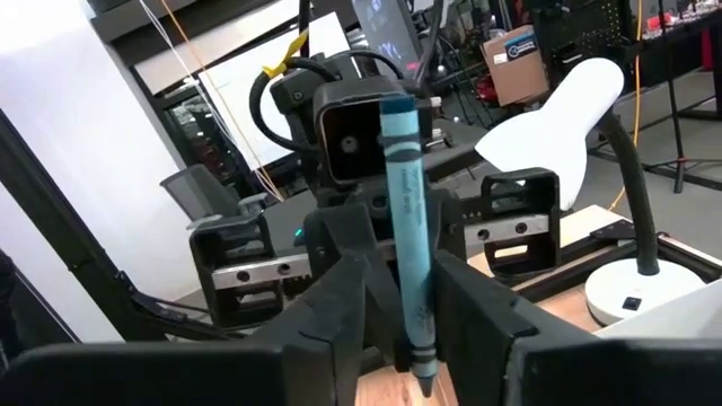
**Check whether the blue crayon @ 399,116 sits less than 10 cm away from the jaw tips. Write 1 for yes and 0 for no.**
1

